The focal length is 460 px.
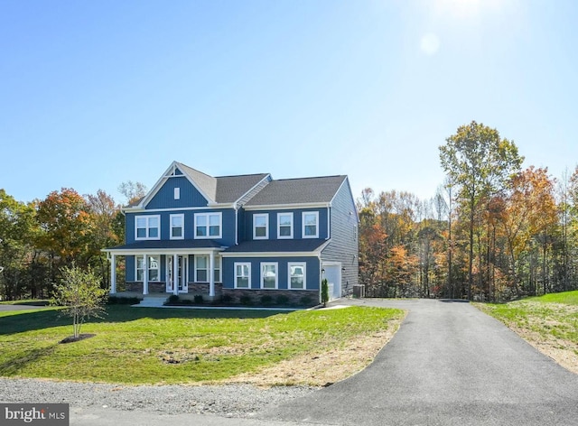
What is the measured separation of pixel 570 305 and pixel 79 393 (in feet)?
74.7

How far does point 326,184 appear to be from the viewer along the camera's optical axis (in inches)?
1172

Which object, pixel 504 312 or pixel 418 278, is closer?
pixel 504 312

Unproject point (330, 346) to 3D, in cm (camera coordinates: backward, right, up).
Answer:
(-1244, 114, -362)

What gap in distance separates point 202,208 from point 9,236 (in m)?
21.7

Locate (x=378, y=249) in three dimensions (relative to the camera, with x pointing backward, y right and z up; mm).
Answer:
(-40969, 8049, -3276)

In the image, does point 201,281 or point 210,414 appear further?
point 201,281

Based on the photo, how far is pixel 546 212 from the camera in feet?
104

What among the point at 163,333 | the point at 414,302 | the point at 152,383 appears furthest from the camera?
the point at 414,302

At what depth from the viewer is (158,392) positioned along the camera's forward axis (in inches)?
348

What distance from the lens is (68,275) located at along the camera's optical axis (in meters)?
15.5

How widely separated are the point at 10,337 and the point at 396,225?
35046 millimetres

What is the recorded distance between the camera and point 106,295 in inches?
1112

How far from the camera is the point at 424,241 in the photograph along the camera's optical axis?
42.9 m

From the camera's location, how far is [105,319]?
790 inches

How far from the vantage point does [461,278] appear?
38000 millimetres

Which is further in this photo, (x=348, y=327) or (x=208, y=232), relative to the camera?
(x=208, y=232)

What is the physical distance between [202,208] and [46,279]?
23.1 m

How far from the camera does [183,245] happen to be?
89.9 feet

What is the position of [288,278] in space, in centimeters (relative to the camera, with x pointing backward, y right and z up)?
(-2552, -3, -365)

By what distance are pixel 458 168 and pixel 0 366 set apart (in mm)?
28620

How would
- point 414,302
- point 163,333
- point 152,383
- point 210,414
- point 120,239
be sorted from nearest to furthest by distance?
point 210,414
point 152,383
point 163,333
point 414,302
point 120,239

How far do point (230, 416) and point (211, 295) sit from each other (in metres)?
19.8
